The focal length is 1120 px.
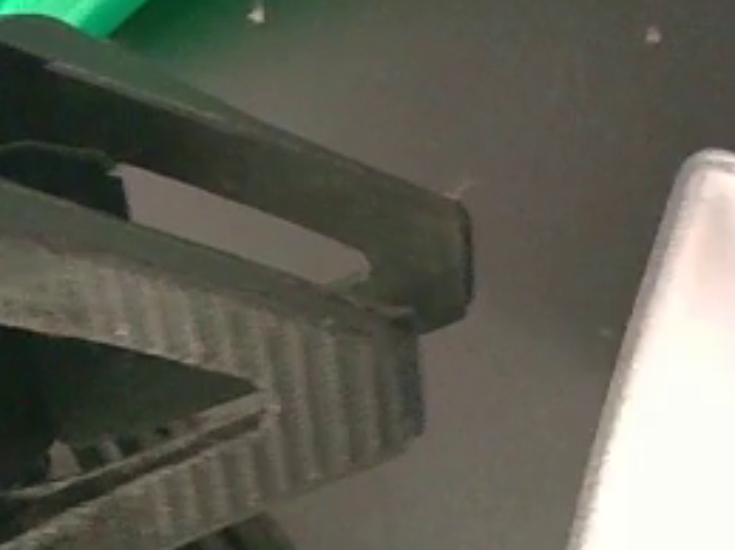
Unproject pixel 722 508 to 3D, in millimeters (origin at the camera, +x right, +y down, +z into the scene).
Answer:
(53, 35, 162)

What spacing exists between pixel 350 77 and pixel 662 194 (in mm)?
110

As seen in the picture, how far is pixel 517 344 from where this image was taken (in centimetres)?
20.8

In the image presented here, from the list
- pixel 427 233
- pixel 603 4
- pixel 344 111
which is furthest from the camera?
pixel 344 111

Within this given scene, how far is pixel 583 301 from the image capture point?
0.19m

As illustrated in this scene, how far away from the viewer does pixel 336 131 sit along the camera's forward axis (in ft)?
0.91

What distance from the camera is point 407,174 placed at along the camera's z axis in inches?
9.75

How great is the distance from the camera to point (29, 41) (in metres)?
0.16

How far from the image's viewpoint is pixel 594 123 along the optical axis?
19.9cm

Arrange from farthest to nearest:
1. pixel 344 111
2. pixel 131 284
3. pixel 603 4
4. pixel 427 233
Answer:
pixel 344 111 > pixel 603 4 > pixel 427 233 > pixel 131 284

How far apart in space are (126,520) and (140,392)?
0.04m

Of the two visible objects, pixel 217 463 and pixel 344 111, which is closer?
pixel 217 463

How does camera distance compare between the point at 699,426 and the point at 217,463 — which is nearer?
the point at 217,463

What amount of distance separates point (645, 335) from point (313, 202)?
0.06m

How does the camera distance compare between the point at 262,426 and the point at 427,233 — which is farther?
the point at 427,233

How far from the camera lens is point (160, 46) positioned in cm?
38.6

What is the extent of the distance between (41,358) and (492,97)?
0.351 feet

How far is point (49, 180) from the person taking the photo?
162mm

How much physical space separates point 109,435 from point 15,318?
2.05 inches

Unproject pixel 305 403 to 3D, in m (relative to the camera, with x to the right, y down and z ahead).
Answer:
(-0.007, 0.014, 0.117)

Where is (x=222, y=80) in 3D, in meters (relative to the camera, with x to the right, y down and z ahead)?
(-0.042, -0.056, 0.338)

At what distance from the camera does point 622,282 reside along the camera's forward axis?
0.614ft
